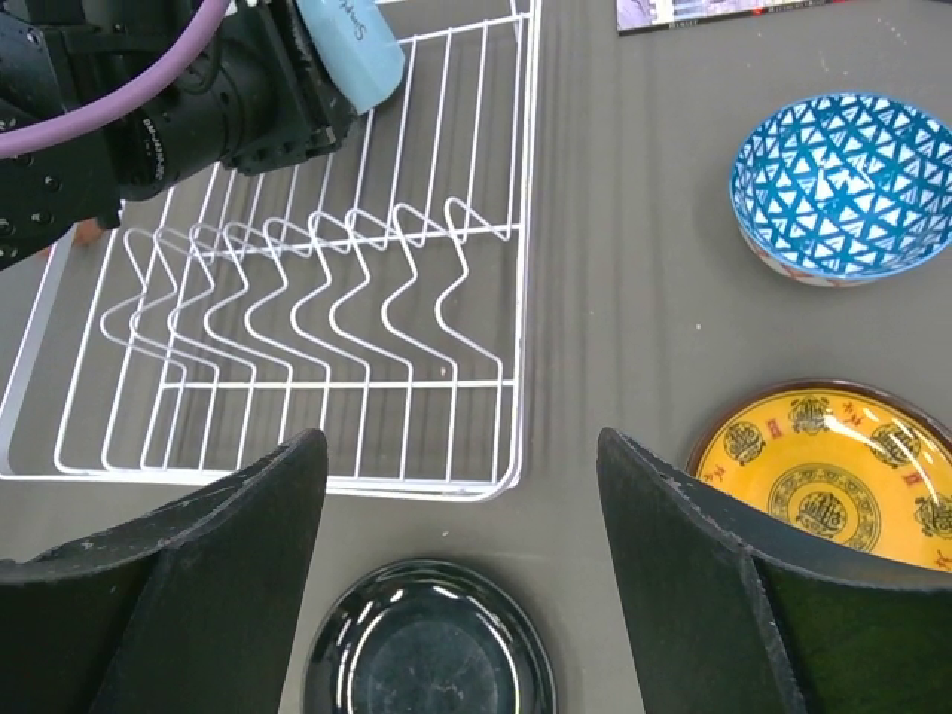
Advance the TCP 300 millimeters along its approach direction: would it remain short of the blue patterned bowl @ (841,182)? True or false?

False.

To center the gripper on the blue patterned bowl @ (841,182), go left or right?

Right.

